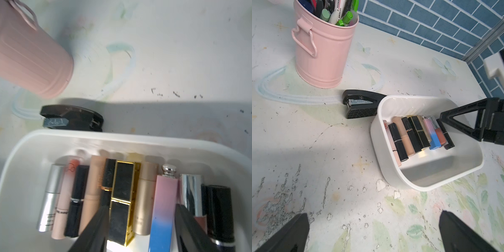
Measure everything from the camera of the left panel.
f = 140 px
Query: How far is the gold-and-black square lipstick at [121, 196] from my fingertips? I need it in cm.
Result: The gold-and-black square lipstick at [121, 196] lies roughly 4.5 cm from the fingertips.
